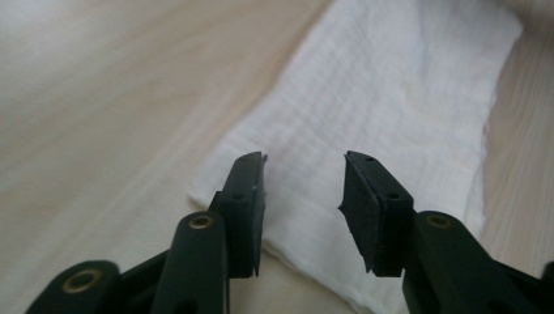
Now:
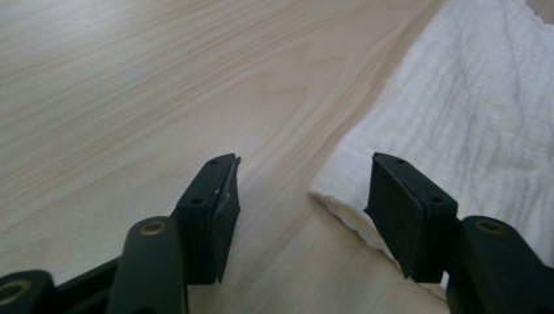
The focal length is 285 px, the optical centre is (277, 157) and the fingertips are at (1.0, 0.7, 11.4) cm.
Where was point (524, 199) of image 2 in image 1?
[421, 175]
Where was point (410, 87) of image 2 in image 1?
[301, 74]
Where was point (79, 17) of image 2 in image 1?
out of view
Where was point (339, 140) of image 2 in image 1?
[221, 141]
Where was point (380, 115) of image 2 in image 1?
[264, 109]
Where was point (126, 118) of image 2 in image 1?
out of view
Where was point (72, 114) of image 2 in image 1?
out of view
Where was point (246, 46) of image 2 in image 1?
[132, 55]
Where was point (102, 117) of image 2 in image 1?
out of view
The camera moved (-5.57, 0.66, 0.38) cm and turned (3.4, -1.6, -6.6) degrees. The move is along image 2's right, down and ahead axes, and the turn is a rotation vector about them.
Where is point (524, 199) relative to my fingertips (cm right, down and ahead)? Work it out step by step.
In image 1: (421, 175)
Lens distortion: small
With the camera's turn undone = (421, 175) rotated by (-3.4, 1.6, 6.6) degrees = (428, 210)
Shift in x = 428 − 524 = -96 px
Pixels from centre = 428 − 277 = 151 px
Depth = (focal length × move right − pixels from centre × move ahead) / shift = (285 × (-5.57) − 151 × 0.38) / (-96) = (-1587.45 − 57.38) / (-96) = -1644.83 / (-96) = 17.1 cm
Right of the camera ≈ 15.0 cm
Down from the camera ≈ 2.6 cm
Offset = (right, down, depth) − fingertips = (15.0, 2.6, 17.1) − (1.0, 0.7, 11.4) = (14.0, 1.9, 5.7) cm
Is that point where the fingertips would close? no
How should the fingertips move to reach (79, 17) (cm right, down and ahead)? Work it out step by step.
In image 1: out of view, so can't triangulate
Depth ≈ 14.6 cm
Right of the camera ≈ -10.3 cm
Down from the camera ≈ -7.2 cm
Offset = (right, down, depth) − fingertips = (-10.3, -7.2, 14.6) − (1.0, 0.7, 11.4) = (-11.3, -7.9, 3.2) cm
Is that point where the fingertips would close? no
